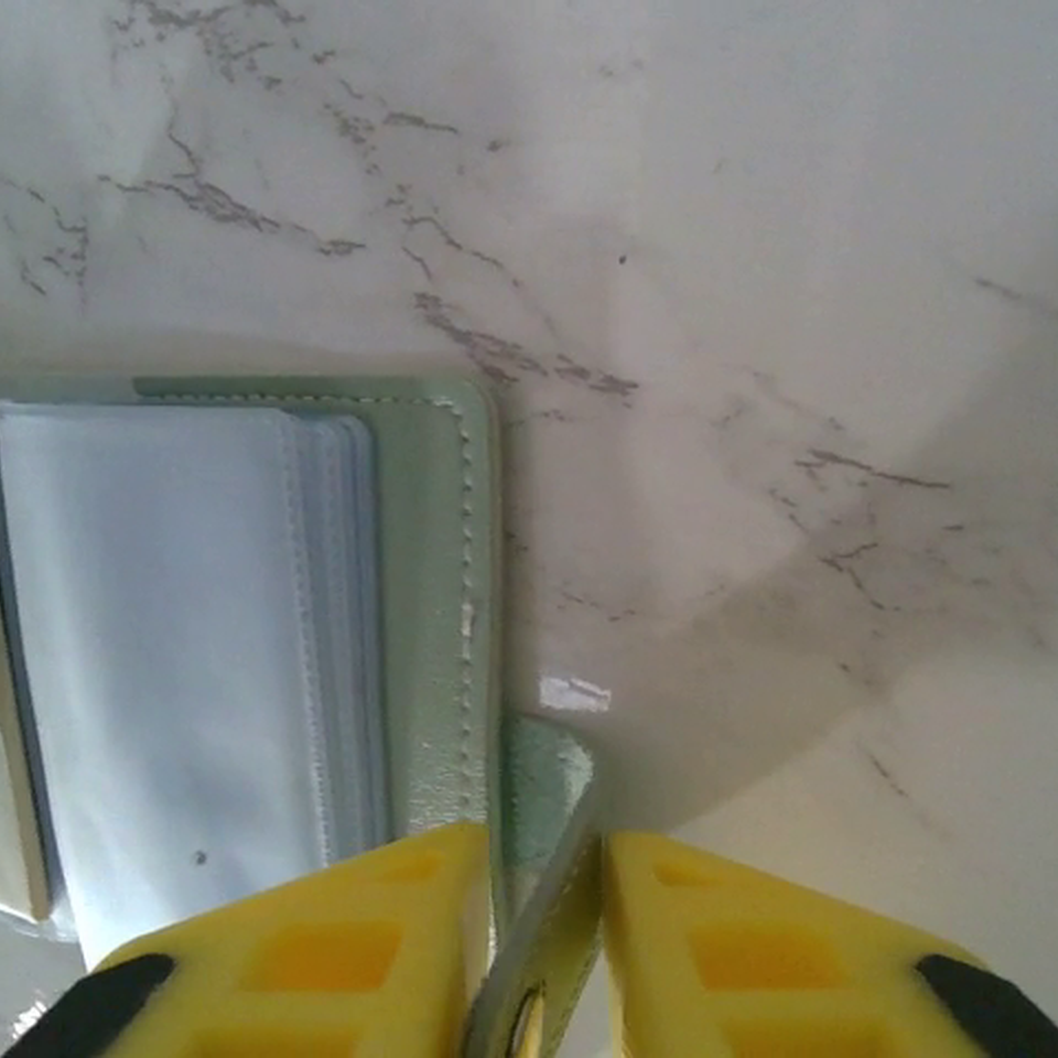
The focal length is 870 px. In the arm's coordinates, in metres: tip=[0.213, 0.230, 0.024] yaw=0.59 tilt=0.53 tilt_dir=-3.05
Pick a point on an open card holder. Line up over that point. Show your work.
Open card holder: pixel (428, 596)
Where the gripper would land: (547, 871)
Offset right in the picture ~ -0.021 m
Offset up in the picture ~ 0.026 m
Picture right, in the arm's axes = (cos(yaw), sin(yaw)) = (cos(0.59), sin(0.59)) = (0.831, 0.556)
Picture up, in the arm's axes = (-sin(yaw), cos(yaw)) = (-0.556, 0.831)
Move = offset right * picture right + offset up * picture up = -0.021 * (0.831, 0.556) + 0.026 * (-0.556, 0.831) = (-0.032, 0.010) m
New position = tip + move = (0.213, 0.230) + (-0.032, 0.010) = (0.181, 0.240) m
Length of the move = sqrt((-0.032)**2 + 0.010**2) = 0.034 m
Lined up already (within 0.02 m)? 0.034 >= 0.02, so no
